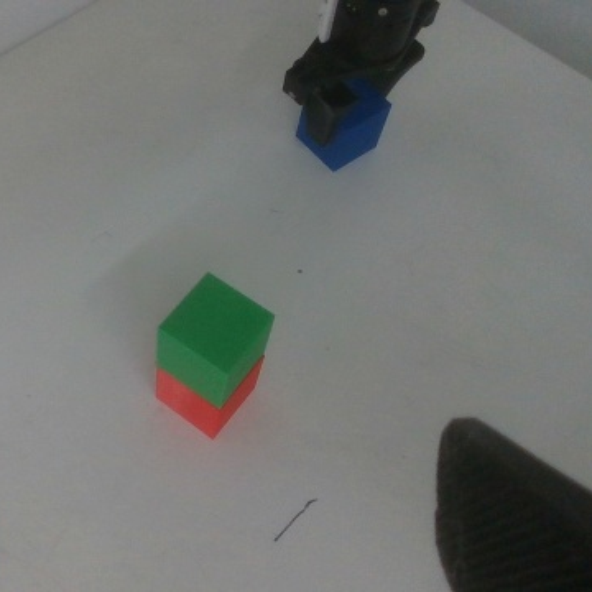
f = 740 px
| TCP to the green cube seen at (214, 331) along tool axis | 29 centimeters |
